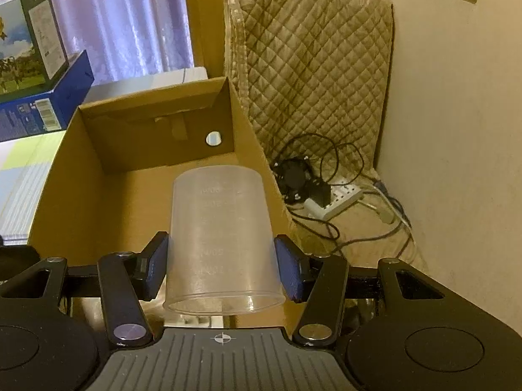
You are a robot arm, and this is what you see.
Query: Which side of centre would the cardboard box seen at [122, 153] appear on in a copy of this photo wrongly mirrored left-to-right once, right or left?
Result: right
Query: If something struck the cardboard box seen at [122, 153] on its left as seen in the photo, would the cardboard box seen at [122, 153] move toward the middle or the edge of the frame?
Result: the middle
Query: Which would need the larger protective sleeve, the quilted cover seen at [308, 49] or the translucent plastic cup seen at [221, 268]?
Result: the quilted cover
